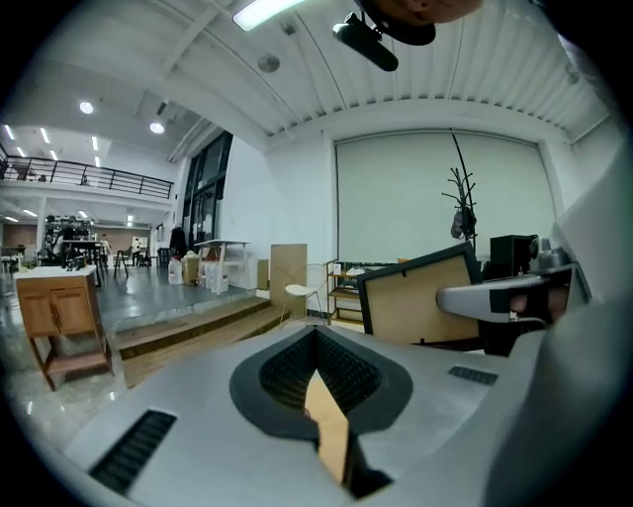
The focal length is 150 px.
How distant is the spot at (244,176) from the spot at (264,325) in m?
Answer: I get 2.6 m.
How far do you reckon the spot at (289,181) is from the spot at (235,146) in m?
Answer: It's about 2.1 m.
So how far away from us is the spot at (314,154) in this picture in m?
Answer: I'd estimate 2.0 m.
